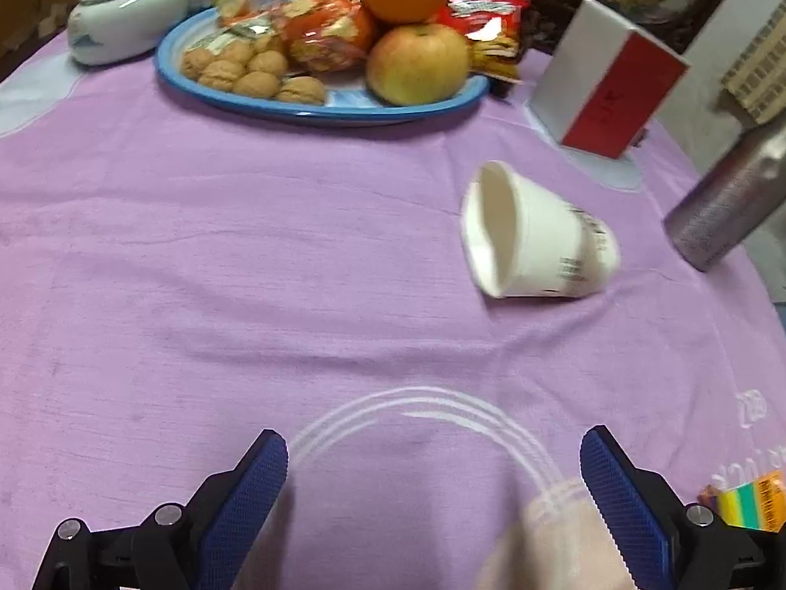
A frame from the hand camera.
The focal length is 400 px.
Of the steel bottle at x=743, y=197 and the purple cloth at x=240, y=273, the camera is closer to the purple cloth.
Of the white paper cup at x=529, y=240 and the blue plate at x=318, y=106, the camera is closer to the white paper cup.
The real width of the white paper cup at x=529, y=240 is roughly 9.5cm.
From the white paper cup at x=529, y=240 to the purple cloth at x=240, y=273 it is 13.7cm.
